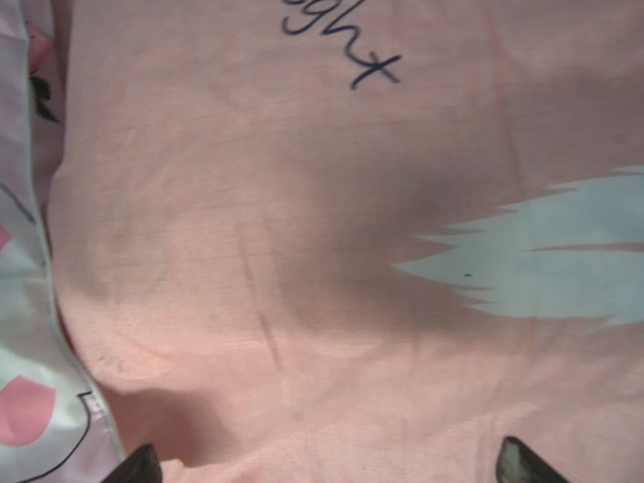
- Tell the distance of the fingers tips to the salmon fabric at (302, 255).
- 7.7 cm.
